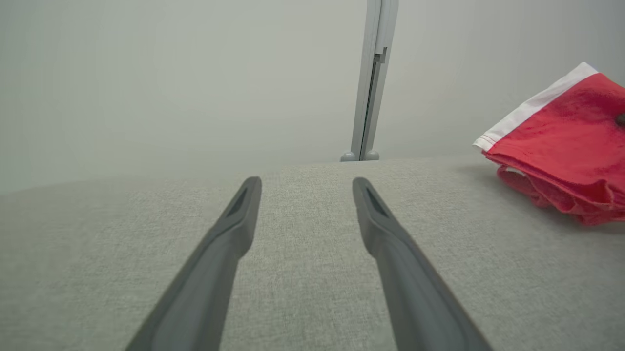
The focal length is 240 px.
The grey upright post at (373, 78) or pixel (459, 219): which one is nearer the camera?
pixel (459, 219)
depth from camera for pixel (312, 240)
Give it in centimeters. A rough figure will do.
20
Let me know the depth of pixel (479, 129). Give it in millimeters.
690
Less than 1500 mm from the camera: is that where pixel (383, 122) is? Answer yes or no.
yes
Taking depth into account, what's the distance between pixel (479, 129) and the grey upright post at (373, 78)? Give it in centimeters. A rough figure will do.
37
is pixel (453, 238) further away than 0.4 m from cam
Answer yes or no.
no
